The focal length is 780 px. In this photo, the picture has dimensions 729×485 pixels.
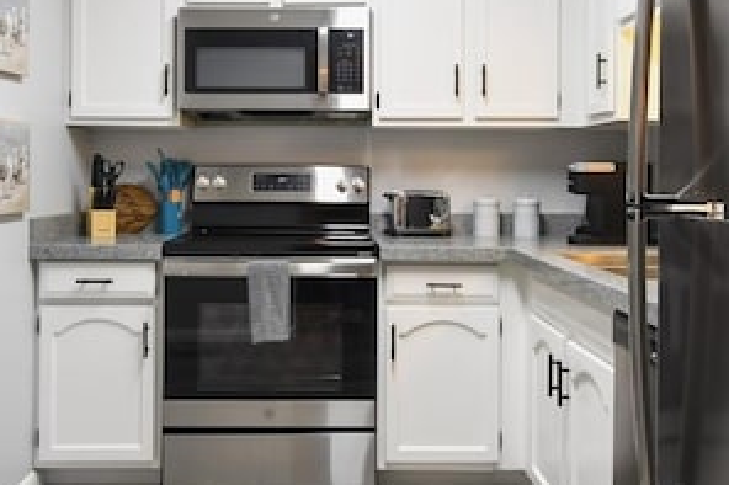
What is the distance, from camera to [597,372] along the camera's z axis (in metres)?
2.11

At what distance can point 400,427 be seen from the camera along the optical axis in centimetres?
299

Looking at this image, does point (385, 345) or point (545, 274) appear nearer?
point (545, 274)

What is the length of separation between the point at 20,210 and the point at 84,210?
0.70 meters

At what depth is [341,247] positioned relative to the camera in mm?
2999

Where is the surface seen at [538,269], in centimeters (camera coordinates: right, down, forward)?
(56, 8, 257)

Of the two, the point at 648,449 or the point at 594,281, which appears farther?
the point at 594,281

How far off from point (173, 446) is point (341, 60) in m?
1.58

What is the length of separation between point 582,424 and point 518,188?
4.94 ft

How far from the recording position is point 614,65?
2748mm

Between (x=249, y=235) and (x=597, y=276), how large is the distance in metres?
1.68

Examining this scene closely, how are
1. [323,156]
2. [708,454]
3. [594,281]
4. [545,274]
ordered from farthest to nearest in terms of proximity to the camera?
[323,156] > [545,274] > [594,281] > [708,454]

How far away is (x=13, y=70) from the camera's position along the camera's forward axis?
2456 mm

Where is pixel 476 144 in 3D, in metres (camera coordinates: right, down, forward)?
(0.50, -0.45, 3.54)

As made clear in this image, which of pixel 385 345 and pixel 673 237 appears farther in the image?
pixel 385 345

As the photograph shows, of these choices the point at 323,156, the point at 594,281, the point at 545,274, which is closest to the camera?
the point at 594,281

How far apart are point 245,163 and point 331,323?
3.02 ft

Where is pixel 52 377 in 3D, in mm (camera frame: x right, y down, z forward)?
(-1137, 483, 2883)

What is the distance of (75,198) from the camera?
3232mm

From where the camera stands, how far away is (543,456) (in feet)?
8.88

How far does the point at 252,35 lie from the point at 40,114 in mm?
856

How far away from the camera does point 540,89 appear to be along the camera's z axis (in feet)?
10.5

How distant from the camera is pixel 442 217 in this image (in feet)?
10.8
